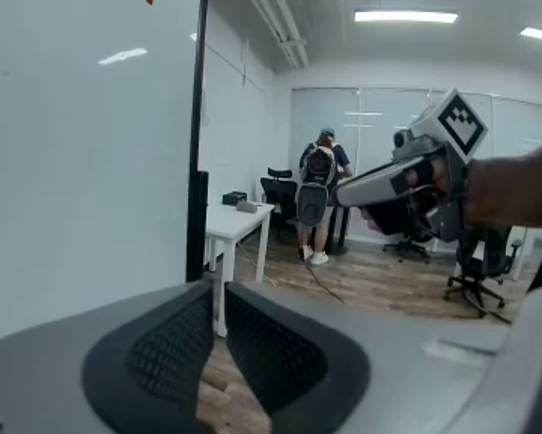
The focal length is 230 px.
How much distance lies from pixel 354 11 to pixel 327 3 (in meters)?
0.761

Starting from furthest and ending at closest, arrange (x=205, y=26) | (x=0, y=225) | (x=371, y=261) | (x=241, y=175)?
(x=371, y=261) → (x=241, y=175) → (x=205, y=26) → (x=0, y=225)

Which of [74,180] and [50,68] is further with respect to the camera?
[74,180]

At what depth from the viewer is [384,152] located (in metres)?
3.356

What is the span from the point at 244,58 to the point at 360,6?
1.910 meters

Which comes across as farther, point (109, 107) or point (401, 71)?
point (401, 71)

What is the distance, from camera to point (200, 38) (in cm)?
28.3

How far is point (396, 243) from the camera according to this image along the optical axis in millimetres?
3519

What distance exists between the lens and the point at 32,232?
123 millimetres

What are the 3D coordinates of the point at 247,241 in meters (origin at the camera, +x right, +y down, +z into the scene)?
(-0.302, 0.335, 3.066)

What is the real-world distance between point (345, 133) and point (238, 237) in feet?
9.337

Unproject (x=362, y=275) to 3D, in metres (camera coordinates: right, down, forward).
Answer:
(1.011, 0.650, 2.586)

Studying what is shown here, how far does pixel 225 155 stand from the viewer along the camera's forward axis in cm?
222.0

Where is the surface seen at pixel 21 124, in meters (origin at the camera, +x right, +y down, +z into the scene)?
(-0.181, -0.061, 0.094)

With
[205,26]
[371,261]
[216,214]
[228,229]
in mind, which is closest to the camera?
[205,26]

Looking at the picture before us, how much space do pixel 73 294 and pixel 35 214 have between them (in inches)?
3.70

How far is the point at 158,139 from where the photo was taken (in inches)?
9.93

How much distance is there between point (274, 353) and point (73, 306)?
0.220 meters

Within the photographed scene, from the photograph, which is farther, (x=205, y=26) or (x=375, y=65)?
(x=375, y=65)

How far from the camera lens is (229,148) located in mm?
2286

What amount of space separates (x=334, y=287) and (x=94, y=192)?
236.5cm

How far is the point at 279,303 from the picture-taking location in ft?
0.309

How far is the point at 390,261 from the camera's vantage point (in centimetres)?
299.5
